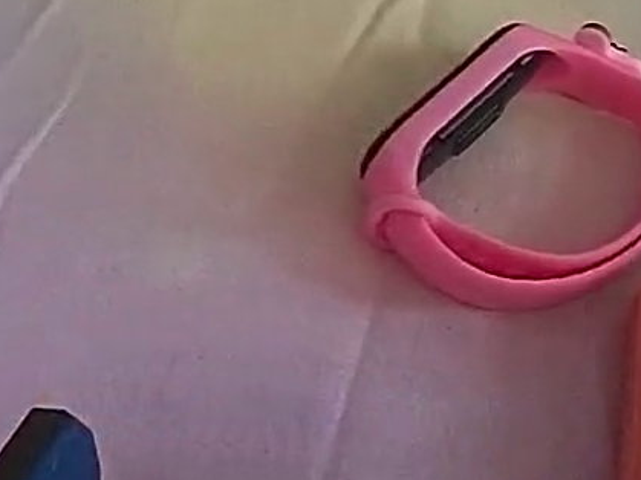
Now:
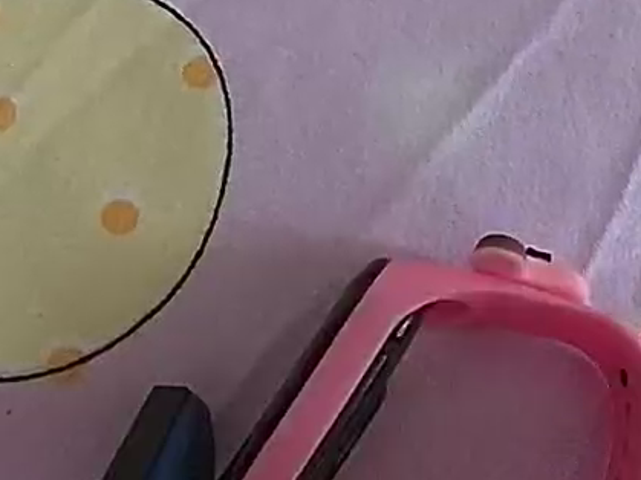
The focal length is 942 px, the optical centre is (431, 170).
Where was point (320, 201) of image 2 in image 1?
out of view
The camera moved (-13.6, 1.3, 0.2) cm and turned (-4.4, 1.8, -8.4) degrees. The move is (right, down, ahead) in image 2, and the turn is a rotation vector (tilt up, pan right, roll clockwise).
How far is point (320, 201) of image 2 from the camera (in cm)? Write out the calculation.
Same point in image 1: out of view, so can't triangulate
Estimated depth ~ 13.6 cm
